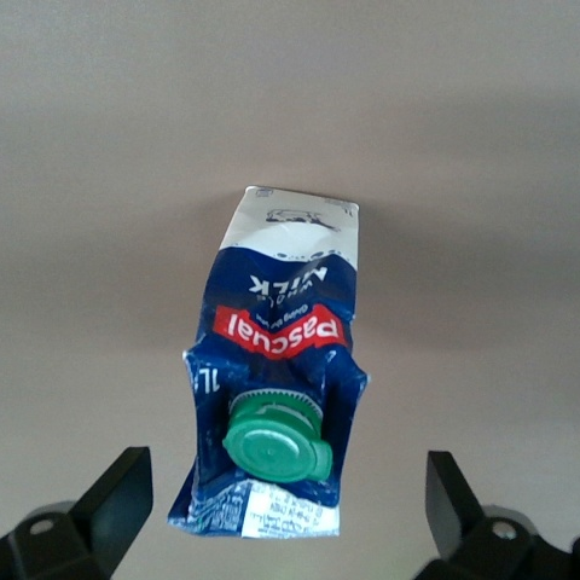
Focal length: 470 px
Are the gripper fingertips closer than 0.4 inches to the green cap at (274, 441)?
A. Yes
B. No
B

